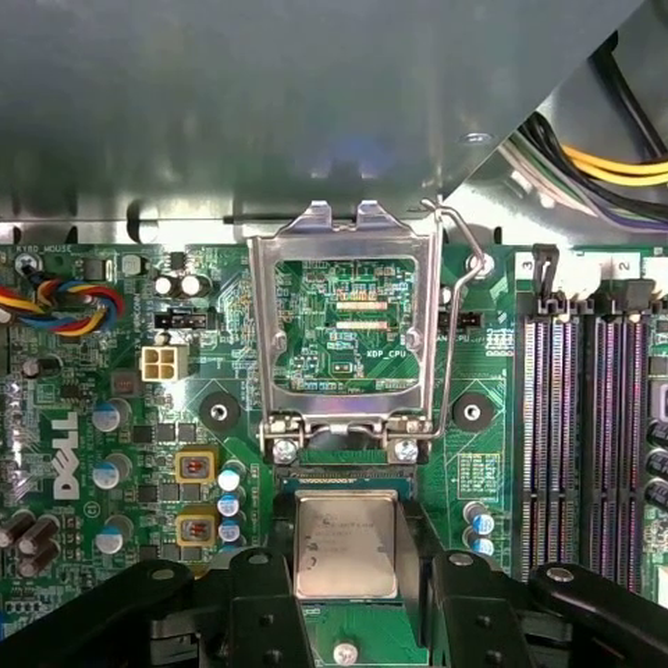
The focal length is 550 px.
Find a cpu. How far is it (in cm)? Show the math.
Pixel: (347, 536)
Endpoints: (346, 491), (346, 599)
Size in pixels = 599 - 491 = 108 px
Real size ≈ 3.2 cm
Depth = focal length × real size / size in pixels = 550 × 3.2 / 108 = 16.3 cm
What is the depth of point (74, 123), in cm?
8.5
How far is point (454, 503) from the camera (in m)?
0.165
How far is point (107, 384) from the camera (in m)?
0.163
